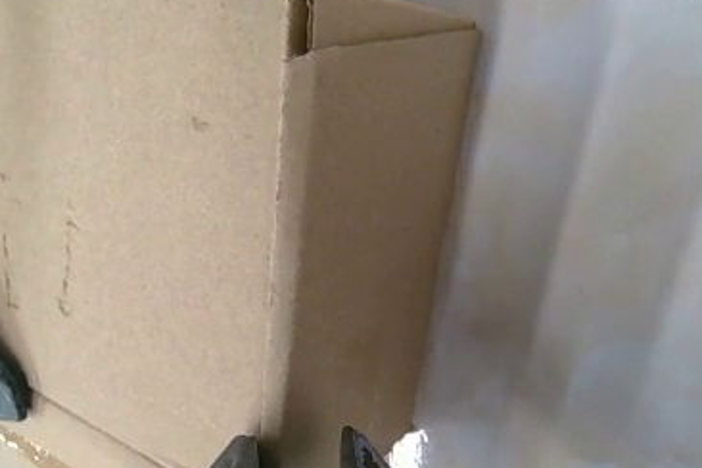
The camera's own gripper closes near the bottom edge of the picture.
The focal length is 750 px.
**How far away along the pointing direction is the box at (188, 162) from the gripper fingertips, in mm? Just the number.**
25

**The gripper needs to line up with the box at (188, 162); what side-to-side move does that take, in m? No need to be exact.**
left: 0.02

